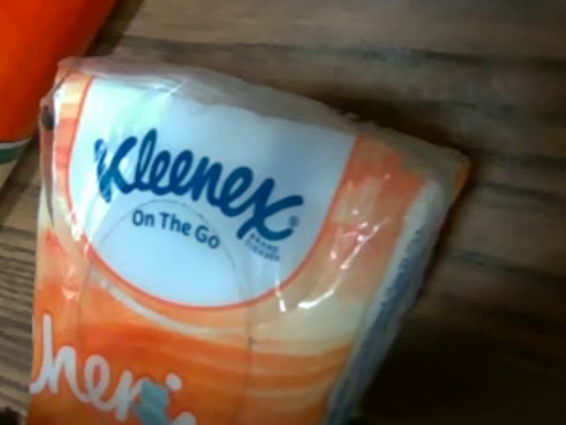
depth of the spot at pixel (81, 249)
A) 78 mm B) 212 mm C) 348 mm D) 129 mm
A
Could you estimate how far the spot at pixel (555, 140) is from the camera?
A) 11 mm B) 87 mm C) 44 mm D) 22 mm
B
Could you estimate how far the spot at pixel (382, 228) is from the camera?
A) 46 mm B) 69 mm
B
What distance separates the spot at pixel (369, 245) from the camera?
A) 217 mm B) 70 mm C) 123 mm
B
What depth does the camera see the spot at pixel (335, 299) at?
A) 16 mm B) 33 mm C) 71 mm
C
